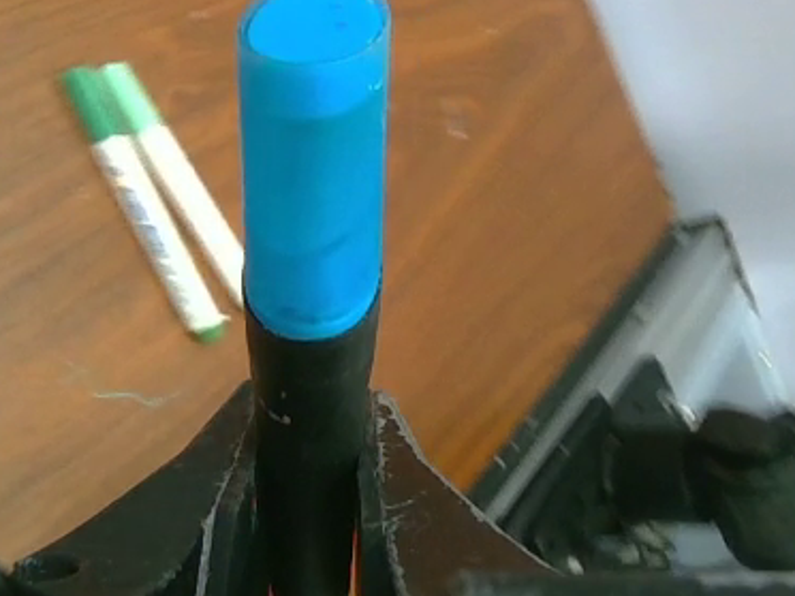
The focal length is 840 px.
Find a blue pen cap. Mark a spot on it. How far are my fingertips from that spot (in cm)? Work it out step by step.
Where the fingertips would meet: at (315, 405), depth: about 14.8 cm
Blue pen cap: at (317, 35), depth: about 8.1 cm
Forward = object depth - fingertip depth = 8.1 - 14.8 = -6.7 cm
Right of the fingertips: about 0.4 cm
Down from the fingertips: about -4.7 cm
Distance = sqrt(forward^2 + right^2 + down^2) = sqrt((-6.7)^2 + 0.4^2 + (-4.7)^2) = 8.2 cm
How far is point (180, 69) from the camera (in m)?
0.370
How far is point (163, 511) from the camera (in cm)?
9.0
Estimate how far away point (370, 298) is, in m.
0.098
